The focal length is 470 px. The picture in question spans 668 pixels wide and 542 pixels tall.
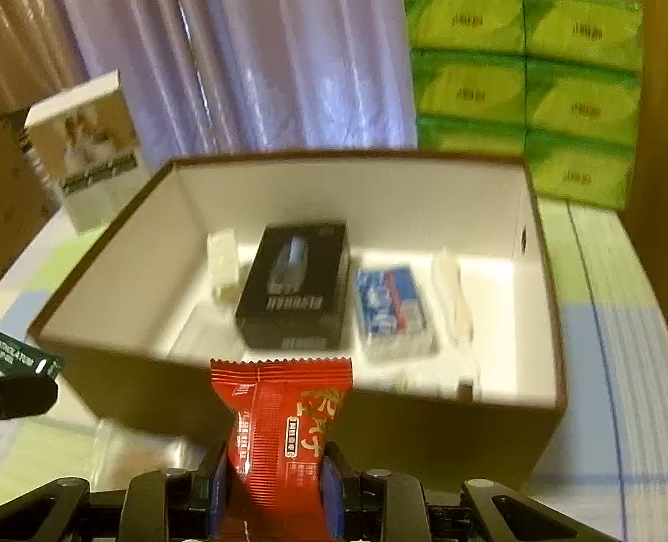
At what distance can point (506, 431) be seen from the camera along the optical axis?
212 millimetres

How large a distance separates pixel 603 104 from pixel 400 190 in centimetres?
25.8

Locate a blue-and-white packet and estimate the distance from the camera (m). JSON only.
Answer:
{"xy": [394, 299], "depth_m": 0.375}

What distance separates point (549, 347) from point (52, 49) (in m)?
1.676

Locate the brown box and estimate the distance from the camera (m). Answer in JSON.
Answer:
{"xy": [547, 309], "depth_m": 0.255}

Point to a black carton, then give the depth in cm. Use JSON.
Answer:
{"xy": [297, 284], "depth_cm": 38.2}

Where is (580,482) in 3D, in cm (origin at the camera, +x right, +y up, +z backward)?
(17.6, -13.7, -26.8)

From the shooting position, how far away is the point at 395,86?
135.3 cm

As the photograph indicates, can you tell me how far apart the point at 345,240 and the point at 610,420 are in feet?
0.906

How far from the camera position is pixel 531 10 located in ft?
1.311

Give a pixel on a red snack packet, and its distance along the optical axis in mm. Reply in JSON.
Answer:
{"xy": [284, 440], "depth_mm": 121}

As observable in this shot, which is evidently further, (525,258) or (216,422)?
(525,258)

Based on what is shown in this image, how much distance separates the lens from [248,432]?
0.403ft

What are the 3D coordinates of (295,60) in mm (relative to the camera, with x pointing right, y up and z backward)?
(-101, 666, -1366)

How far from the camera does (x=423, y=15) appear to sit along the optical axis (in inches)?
17.70

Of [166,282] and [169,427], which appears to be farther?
[166,282]

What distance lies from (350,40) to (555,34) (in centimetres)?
99.4

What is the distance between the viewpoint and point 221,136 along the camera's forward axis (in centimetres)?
148.2

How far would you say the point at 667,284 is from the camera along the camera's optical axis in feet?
2.254

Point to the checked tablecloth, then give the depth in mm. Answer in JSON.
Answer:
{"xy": [650, 409], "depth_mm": 299}

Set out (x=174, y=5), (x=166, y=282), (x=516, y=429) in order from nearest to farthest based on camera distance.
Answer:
(x=516, y=429) → (x=166, y=282) → (x=174, y=5)

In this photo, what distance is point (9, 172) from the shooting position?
1.114m
